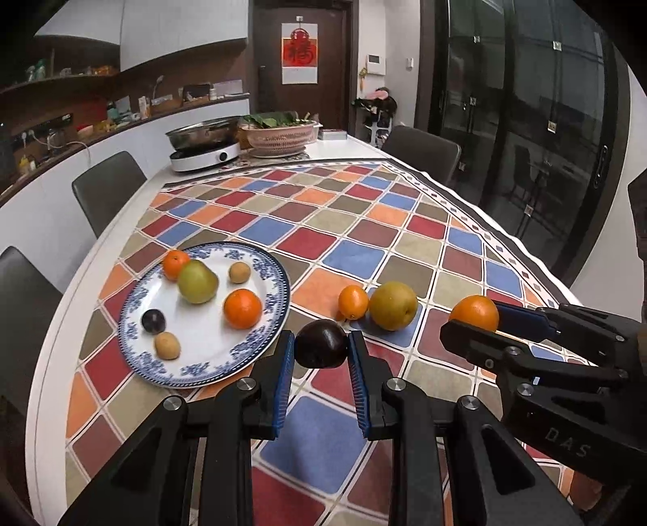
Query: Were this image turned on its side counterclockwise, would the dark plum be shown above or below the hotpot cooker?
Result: above
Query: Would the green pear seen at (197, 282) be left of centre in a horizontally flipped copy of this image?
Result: no
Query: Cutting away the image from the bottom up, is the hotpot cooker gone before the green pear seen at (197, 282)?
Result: no
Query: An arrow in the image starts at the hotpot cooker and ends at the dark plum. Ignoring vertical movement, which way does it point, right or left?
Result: right
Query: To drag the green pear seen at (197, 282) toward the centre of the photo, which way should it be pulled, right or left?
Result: right
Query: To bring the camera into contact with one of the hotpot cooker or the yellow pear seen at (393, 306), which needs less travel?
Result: the yellow pear
